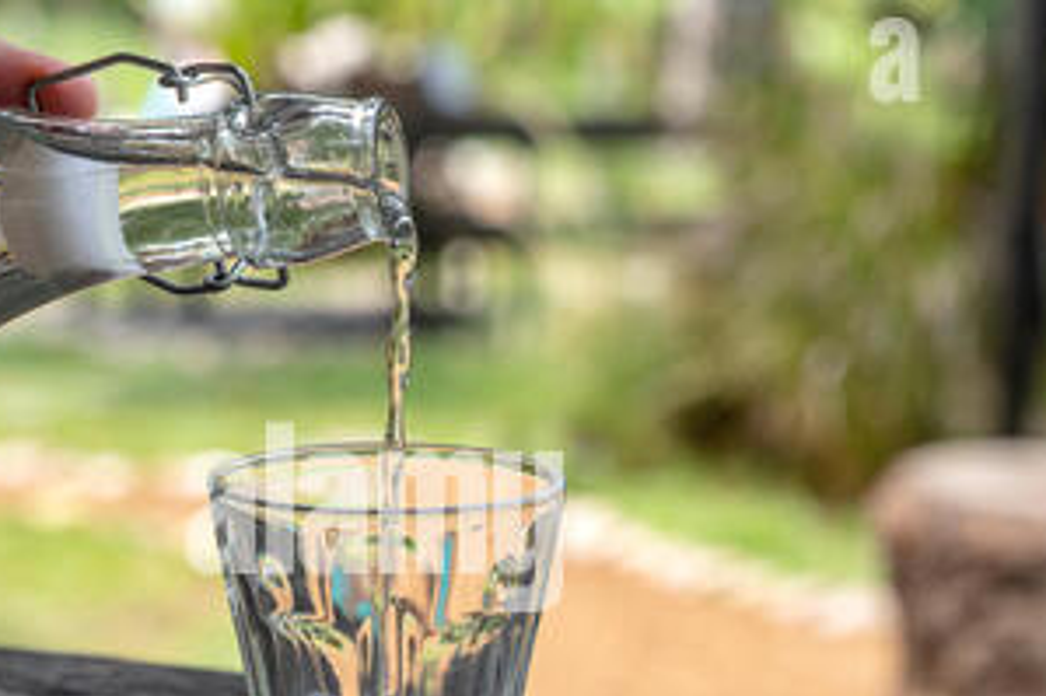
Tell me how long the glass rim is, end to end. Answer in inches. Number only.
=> 3.2
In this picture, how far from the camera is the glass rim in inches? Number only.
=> 26.7
